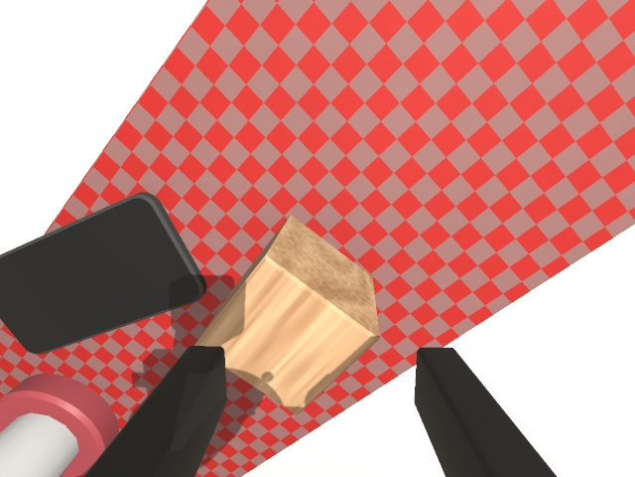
Say the depth of the phone @ <97, 275>.
Answer: 21.0 cm
The block @ <296, 318> vs the spot at pixel <127, 249>: is the first one farther from the camera?
Answer: no
How far is the spot at pixel <285, 139> from me, looking through this camera?
Answer: 17.7 cm
which is nearer, the spot at pixel <227, 418> or the spot at pixel <292, 202>
Answer: the spot at pixel <292, 202>
Is the camera closer to the spot at pixel <0, 372> than to the spot at pixel <400, 38>?
Answer: no
